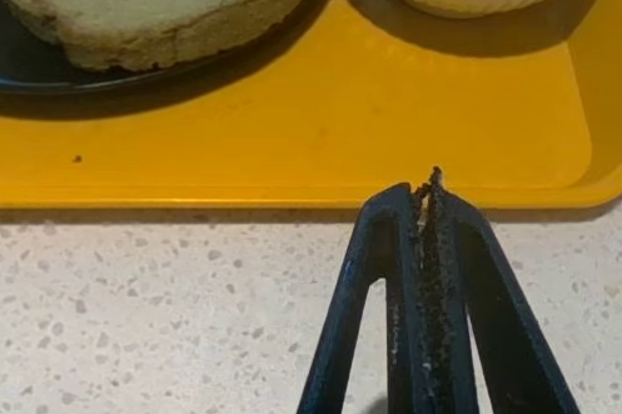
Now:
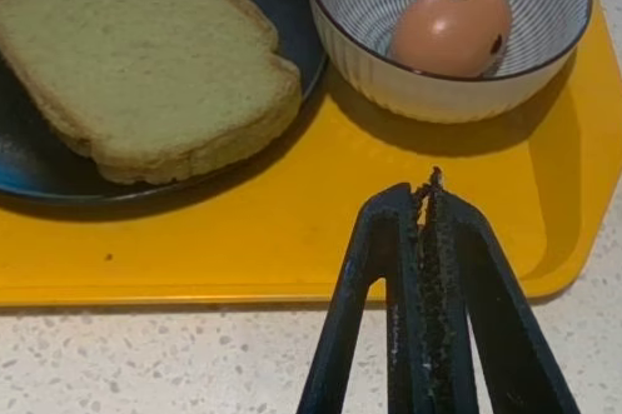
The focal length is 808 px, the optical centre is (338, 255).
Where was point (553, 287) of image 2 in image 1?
[602, 198]
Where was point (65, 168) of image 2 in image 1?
[29, 57]
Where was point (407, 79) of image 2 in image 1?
out of view
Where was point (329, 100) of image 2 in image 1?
out of view
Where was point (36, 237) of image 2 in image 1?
out of view
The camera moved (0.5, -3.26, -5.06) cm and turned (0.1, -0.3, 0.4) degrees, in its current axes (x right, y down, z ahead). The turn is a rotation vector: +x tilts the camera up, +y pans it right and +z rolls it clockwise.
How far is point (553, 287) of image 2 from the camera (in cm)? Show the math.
In image 1: (602, 198)
Lens distortion: small
Without the rotation = (602, 198) rotated by (-0.1, 0.3, -0.4) degrees = (606, 197)
Shift in y = 197 - 287 = -90 px
Pixels from centre = 197 - 255 = -58 px
Depth = (focal length × move down - pixels from centre × move ahead) / shift = (808 × (-3.26) - (-58) × (-5.06)) / (-90) = (-2634.08 - 293.48) / (-90) = -2927.56 / (-90) = 32.5 cm
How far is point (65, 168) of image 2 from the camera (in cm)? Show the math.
In image 1: (29, 57)
Lens distortion: small
Without the rotation = (29, 57) rotated by (-0.1, 0.3, -0.4) degrees = (33, 61)
Shift in y = 61 - 168 = -107 px
Pixels from centre = 61 - 255 = -194 px
Depth = (focal length × move down - pixels from centre × move ahead) / shift = (808 × (-3.26) - (-194) × (-5.06)) / (-107) = (-2634.08 - 981.64) / (-107) = -3615.72 / (-107) = 33.8 cm
